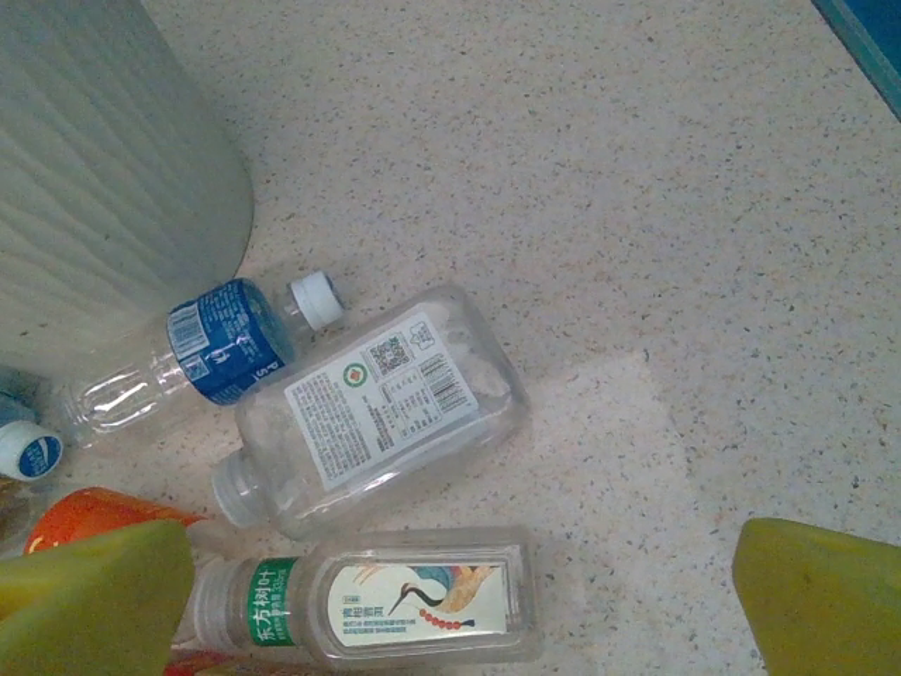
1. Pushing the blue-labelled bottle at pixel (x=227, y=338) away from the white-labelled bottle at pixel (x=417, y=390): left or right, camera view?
left
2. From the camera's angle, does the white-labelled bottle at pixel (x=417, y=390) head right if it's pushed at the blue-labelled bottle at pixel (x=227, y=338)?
no
